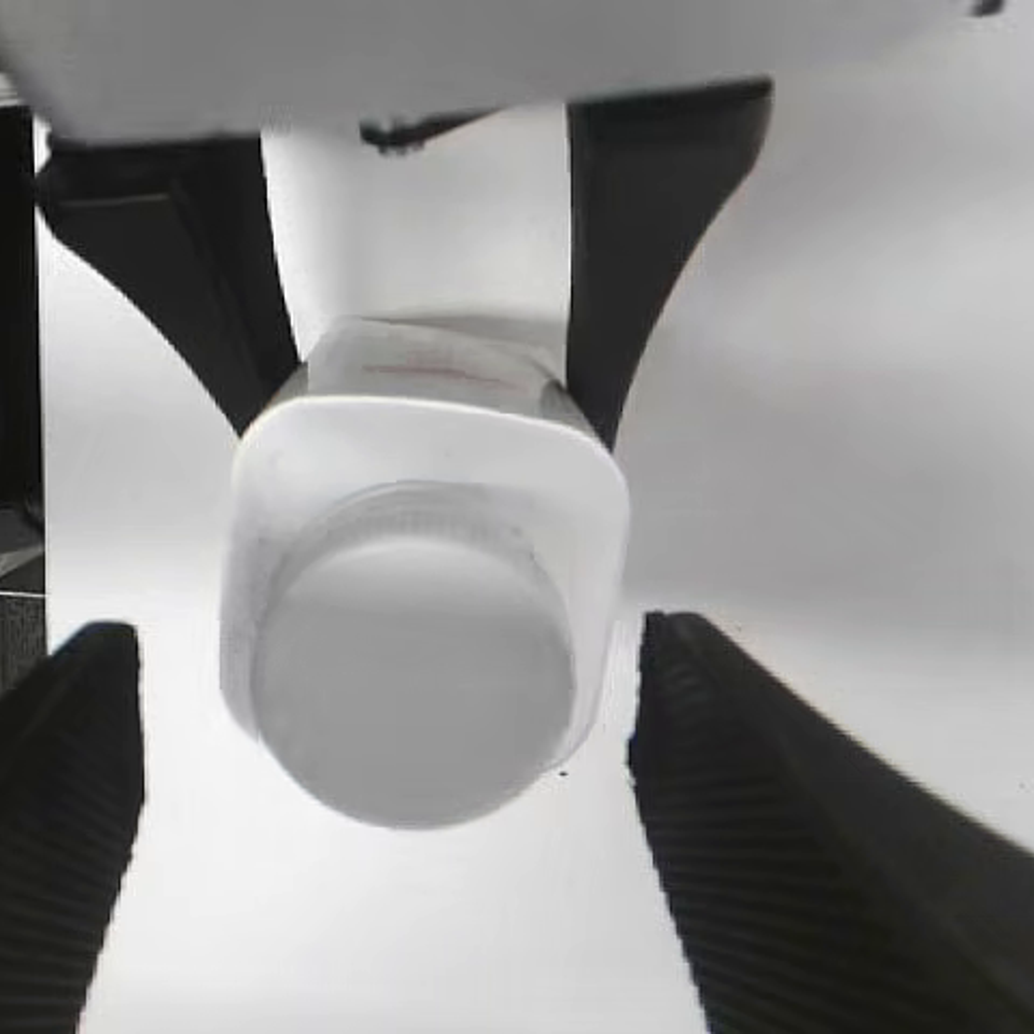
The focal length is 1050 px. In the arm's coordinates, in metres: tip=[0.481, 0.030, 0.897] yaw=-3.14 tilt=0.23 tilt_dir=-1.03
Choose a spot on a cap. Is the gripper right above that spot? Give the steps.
Cap: pixel (408, 677)
Going straight down, the gripper lands at: (393, 690)
Offset right in the image: about 0.001 m
Offset up in the image: about 0.002 m
Image right, in the arm's axes = (cos(yaw), sin(yaw)) = (cos(-3.14), sin(-3.14)) = (-1.000, -0.002)
Image up, in the arm's axes = (-sin(yaw), cos(yaw)) = (0.002, -1.000)
Move = offset right * image right + offset up * image up = 0.001 * (-1.000, -0.002) + 0.002 * (0.002, -1.000) = (-0.001, -0.002) m
Target = tip + move = (0.481, 0.030) + (-0.001, -0.002) = (0.480, 0.028) m
Length of the move = sqrt((-0.001)^2 + (-0.002)^2) = 0.002 m
Lined up (within 0.02 m)? 0.002 < 0.02, so yes
